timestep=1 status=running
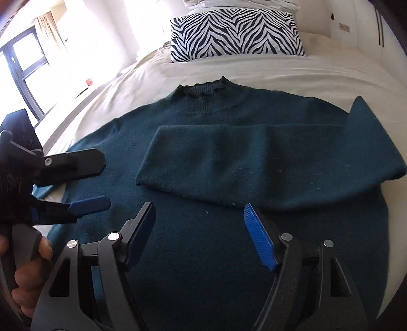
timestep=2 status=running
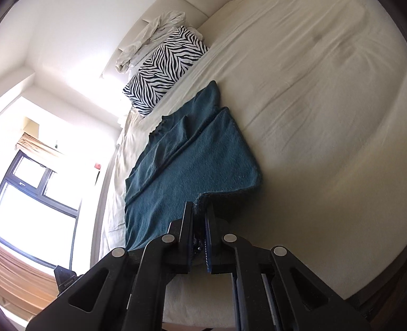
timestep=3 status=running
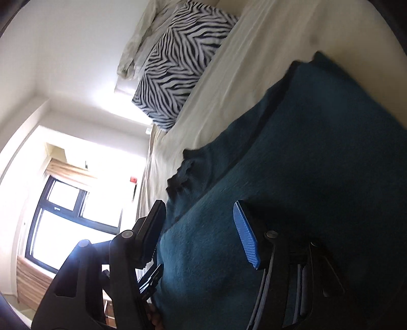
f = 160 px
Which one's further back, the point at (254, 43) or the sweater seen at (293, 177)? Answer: The point at (254, 43).
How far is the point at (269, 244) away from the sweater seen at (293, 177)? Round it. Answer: 6 cm.
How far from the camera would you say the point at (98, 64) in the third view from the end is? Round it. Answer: 151 cm.
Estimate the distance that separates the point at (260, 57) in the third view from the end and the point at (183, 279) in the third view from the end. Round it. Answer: 51 cm.
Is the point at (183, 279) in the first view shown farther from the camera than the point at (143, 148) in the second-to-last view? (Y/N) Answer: N.
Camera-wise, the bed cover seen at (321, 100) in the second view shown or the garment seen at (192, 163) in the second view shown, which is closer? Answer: The bed cover.
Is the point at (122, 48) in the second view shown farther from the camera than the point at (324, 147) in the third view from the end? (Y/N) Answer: Y.
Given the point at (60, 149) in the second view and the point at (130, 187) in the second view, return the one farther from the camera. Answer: The point at (60, 149) in the second view.
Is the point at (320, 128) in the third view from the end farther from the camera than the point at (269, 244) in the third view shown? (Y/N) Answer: Y.
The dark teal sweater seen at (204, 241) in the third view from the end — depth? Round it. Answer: 13 cm.
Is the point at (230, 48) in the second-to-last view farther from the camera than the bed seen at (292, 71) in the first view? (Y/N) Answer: Y.
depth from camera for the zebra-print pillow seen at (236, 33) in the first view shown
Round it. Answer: 41 cm.
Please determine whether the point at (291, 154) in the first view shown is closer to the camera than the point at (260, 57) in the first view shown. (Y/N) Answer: Y.
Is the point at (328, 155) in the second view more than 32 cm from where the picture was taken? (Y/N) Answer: N.
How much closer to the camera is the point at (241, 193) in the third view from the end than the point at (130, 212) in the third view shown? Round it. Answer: 215 cm.
